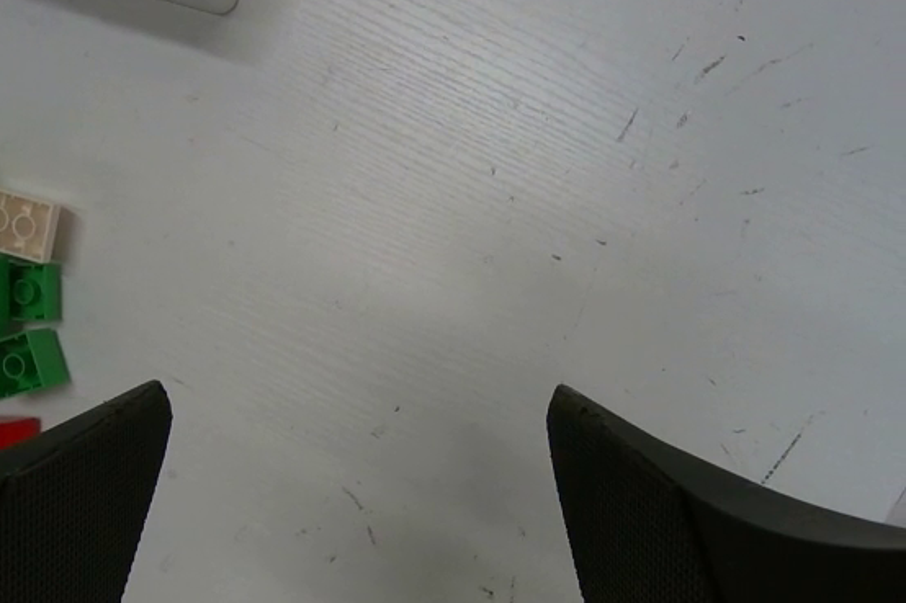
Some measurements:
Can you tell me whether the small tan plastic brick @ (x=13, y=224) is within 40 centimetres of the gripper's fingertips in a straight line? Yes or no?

yes

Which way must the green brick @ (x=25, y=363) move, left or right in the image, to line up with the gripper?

right

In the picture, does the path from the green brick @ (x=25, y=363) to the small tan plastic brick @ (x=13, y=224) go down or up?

up

